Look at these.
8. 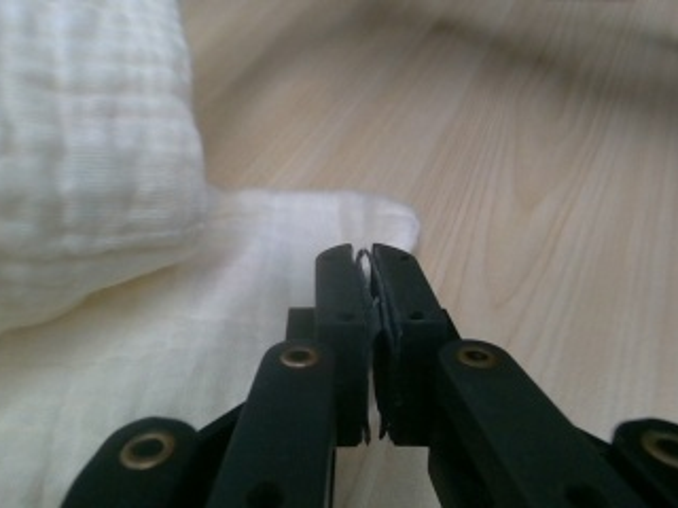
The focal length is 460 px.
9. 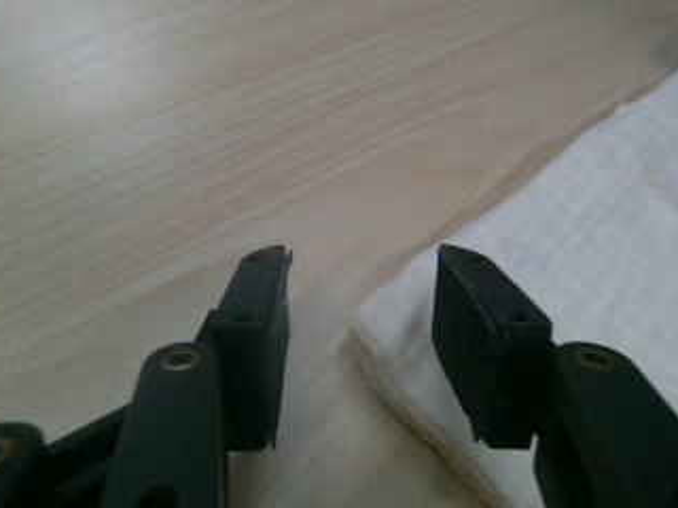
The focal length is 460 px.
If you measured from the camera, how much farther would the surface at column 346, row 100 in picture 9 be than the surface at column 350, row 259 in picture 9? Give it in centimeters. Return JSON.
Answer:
{"result_cm": 3.8}
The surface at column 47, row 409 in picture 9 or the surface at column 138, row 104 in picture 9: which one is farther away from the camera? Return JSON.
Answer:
{"result": "surface at column 138, row 104 in picture 9"}
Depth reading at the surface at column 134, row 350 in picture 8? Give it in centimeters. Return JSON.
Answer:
{"result_cm": 11.5}
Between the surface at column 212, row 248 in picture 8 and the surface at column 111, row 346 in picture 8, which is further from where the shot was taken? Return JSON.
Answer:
{"result": "surface at column 212, row 248 in picture 8"}
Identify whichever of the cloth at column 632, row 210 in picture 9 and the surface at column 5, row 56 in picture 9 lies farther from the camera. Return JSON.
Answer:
{"result": "cloth at column 632, row 210 in picture 9"}
